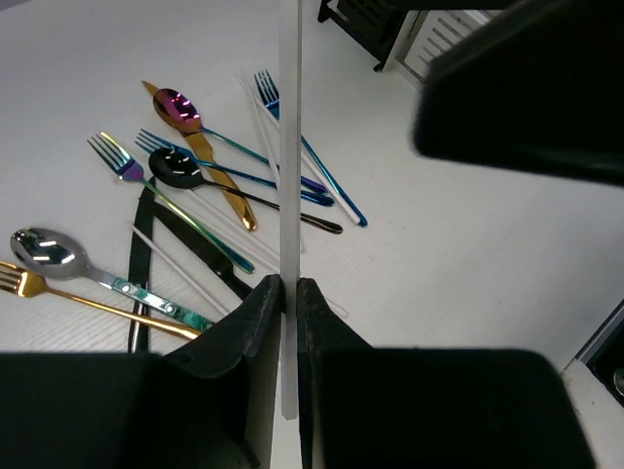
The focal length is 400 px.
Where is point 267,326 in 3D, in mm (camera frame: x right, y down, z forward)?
(-11, 23, 97)

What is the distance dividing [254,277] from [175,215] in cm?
10.1

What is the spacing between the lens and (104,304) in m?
0.35

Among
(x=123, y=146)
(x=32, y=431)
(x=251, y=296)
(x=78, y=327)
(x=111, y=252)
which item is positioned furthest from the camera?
(x=123, y=146)

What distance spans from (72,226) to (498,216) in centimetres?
45.8

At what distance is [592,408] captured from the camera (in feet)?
0.10

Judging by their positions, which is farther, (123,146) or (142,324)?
(123,146)

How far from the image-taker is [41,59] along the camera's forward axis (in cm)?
42.9

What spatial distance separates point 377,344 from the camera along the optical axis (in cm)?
38.7

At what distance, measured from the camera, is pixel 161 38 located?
1.531ft

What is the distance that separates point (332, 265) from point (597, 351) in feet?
0.99

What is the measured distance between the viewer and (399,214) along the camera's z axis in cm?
44.2

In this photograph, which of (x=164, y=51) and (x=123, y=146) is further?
(x=164, y=51)

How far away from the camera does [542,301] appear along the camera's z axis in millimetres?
436

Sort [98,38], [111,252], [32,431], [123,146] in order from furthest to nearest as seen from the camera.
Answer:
[98,38] > [123,146] > [111,252] > [32,431]

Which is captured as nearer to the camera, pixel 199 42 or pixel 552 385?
pixel 552 385

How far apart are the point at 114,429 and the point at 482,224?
18.64 inches

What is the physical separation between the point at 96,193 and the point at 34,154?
7.6 centimetres

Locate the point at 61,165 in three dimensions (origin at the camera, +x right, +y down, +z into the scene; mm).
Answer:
(-254, -70, 392)

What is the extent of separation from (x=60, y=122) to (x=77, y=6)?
0.16m

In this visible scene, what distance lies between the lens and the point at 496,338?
41.1cm

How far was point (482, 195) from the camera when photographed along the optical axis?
1.543 feet

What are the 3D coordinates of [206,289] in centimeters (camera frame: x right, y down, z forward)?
(-10.1, 5.3, 37.6)
